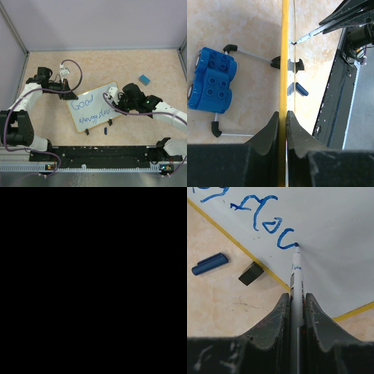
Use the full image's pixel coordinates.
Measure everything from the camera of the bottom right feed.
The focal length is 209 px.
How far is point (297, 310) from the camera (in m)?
0.104
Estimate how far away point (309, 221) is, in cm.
16.2
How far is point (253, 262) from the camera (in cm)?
22.3
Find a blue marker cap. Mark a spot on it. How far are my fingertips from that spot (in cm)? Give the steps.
Where the fingertips would meet: pixel (299, 298), depth ≈ 14.9 cm
Blue marker cap: pixel (210, 263), depth ≈ 23.7 cm
Ahead = object depth − fingertip depth = 23.7 − 14.9 = 8.8 cm
Right of the fingertips ≈ -10.5 cm
Down from the fingertips ≈ -2.7 cm
Total distance = √(ahead² + right² + down²) = √(8.8² + (-10.5)² + (-2.7)²) = 14.0 cm
